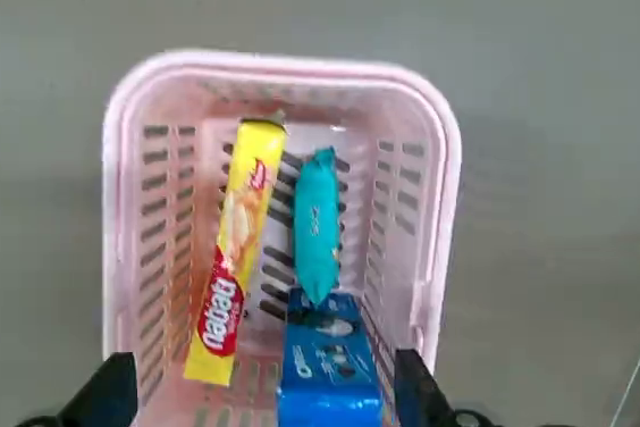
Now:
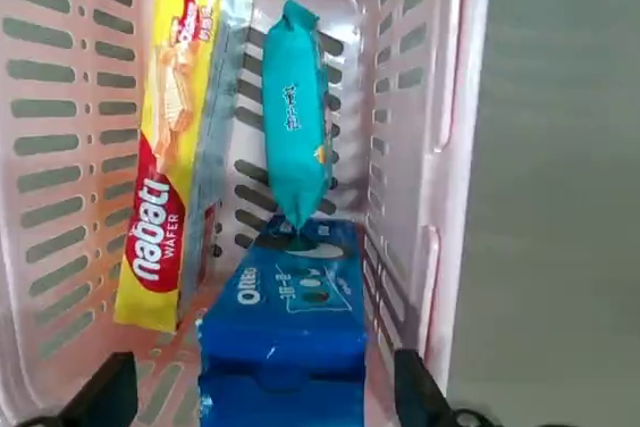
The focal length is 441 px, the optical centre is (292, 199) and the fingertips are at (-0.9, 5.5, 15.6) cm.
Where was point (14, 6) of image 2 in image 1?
[147, 170]
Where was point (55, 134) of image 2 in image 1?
[156, 246]
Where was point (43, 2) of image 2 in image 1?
[158, 159]
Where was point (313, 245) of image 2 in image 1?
[330, 321]
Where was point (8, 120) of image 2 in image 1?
[139, 246]
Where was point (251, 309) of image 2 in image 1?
[309, 382]
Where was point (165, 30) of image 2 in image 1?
[241, 181]
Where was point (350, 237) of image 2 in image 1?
[352, 311]
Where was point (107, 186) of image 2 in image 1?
[175, 273]
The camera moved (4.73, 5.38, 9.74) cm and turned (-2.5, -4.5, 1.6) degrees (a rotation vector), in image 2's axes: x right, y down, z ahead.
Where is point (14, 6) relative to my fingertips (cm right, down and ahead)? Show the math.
In image 1: (147, 170)
Lens distortion: small
With the camera's turn undone = (147, 170) rotated by (2.5, 4.5, -1.6) degrees = (183, 155)
Disparity in x = 183 - 14 = 169 px
Pixels from centre = 183 - 292 = -109 px
Depth = (focal length · move right - pixels from centre · move ahead) / disparity = (441 · 4.73 - (-109) · 9.74) / 169 = (2085.93 - (-1061.66)) / 169 = 3147.59 / 169 = 18.6 cm
Right of the camera ≈ -11.9 cm
Down from the camera ≈ -8.3 cm
From the fingertips = (right, down, depth) - fingertips = (-11.9, -8.3, 18.6) - (-0.9, 5.5, 15.6) = (-11.0, -13.8, 3.0) cm
Would closing now pinch that exact spot? no
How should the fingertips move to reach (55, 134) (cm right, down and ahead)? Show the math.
In image 1: (156, 246)
Lens distortion: small
With the camera's turn undone = (156, 246) rotated by (2.5, 4.5, -1.6) degrees = (195, 229)
Disparity in x = 195 - 55 = 140 px
Pixels from centre = 195 - 292 = -97 px
Depth = (focal length · move right - pixels from centre · move ahead) / disparity = (441 · 4.73 - (-97) · 9.74) / 140 = (2085.93 - (-944.78)) / 140 = 3030.71 / 140 = 21.6 cm
Right of the camera = (x - centre x) · depth / focal length = (55 - 292) · 21.6 / 441 = -11.6 cm
Down from the camera = (y - centre y) · depth / focal length = (134 - 199) · 21.6 / 441 = -3.2 cm
From the fingertips = (right, down, depth) - fingertips = (-11.6, -3.2, 21.6) - (-0.9, 5.5, 15.6) = (-10.7, -8.7, 6.0) cm
Would closing now pinch that exact spot? no
